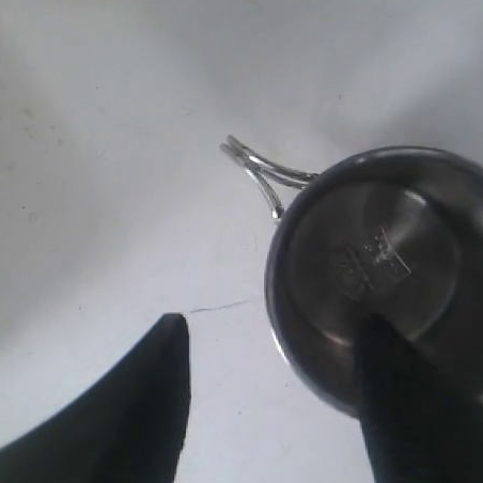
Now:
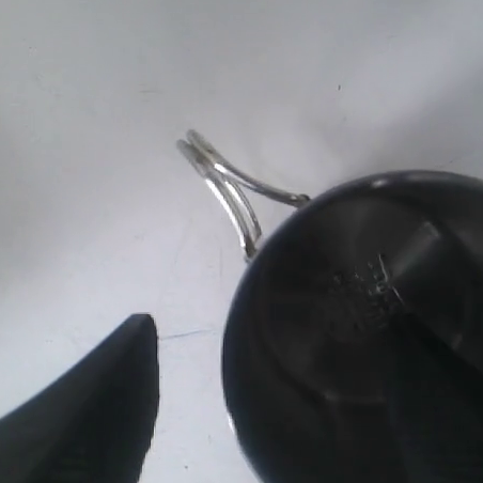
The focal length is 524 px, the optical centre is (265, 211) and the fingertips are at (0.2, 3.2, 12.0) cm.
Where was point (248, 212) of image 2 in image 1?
[276, 193]
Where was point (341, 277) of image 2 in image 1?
[353, 249]
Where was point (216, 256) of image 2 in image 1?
[251, 241]
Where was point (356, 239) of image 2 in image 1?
[362, 217]
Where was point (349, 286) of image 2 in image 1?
[361, 256]
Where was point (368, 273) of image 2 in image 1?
[375, 244]
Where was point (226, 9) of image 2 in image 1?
[248, 38]
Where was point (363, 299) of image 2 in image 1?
[372, 265]
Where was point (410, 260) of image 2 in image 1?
[407, 229]
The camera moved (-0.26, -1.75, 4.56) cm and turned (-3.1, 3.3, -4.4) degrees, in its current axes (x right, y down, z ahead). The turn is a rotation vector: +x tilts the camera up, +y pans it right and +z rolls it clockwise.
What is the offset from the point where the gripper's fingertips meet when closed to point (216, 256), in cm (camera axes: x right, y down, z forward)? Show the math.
Same point in image 1: (251, 241)
Lens distortion: small
Without the rotation = (251, 241) rotated by (3.1, -3.3, 4.4) degrees = (220, 210)
Shift in y = 210 − 256 = -46 px
Pixels from centre = 210 − 211 = -1 px
Depth = (focal length × move down − pixels from centre × move ahead) ÷ shift = (524 × (-1.75) − (-1) × 4.56) ÷ (-46) = (-917 − (-4.56)) ÷ (-46) = -912.44 ÷ (-46) = 19.8 cm
Right of the camera = (x − centre x) × depth ÷ focal length = (216 − 265) × 19.8 ÷ 524 = -1.9 cm
Down from the camera = (y − centre y) × depth ÷ focal length = (256 − 211) × 19.8 ÷ 524 = 1.7 cm
Offset = (right, down, depth) − fingertips = (-1.9, 1.7, 19.8) − (0.2, 3.2, 12.0) = (-2.1, -1.5, 7.8) cm
Would the fingertips close on that exact spot? no
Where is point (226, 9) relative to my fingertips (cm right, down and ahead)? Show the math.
Same point in image 1: (248, 38)
Lens distortion: small
Without the rotation = (248, 38) rotated by (3.1, -3.3, 4.4) degrees = (232, 3)
Shift in x = 232 − 226 = 6 px, too small to triangulate
Estimated depth ≈ 19.4 cm
Right of the camera = (x − centre x) × depth ÷ focal length = (226 − 265) × 19.4 ÷ 524 = -1.4 cm
Down from the camera = (y − centre y) × depth ÷ focal length = (9 − 211) × 19.4 ÷ 524 = -7.5 cm
Offset = (right, down, depth) − fingertips = (-1.4, -7.5, 19.4) − (0.2, 3.2, 12.0) = (-1.6, -10.7, 7.4) cm
Would the fingertips close on that exact spot? no
